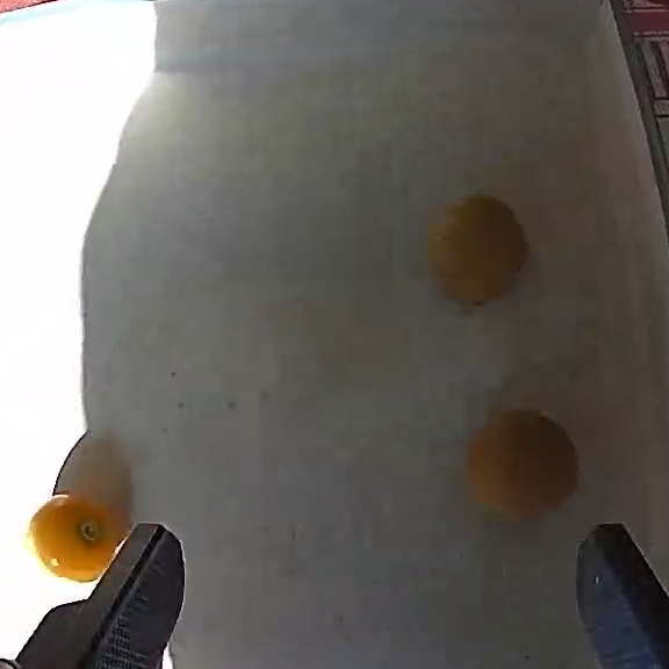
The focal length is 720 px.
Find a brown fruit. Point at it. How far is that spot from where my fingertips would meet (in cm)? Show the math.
Where the fingertips would meet: at (377, 534), depth ≈ 13.1 cm
Brown fruit: at (523, 459), depth ≈ 15.9 cm
Ahead = object depth - fingertip depth = 15.9 - 13.1 = 2.8 cm
Right of the fingertips ≈ 3.3 cm
Down from the fingertips ≈ -1.0 cm
Straight-line distance = √(ahead² + right² + down²) = √(2.8² + 3.3² + (-1.0)²) = 4.4 cm
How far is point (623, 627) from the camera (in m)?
0.091
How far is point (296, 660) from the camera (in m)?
0.166
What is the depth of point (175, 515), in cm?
17.6
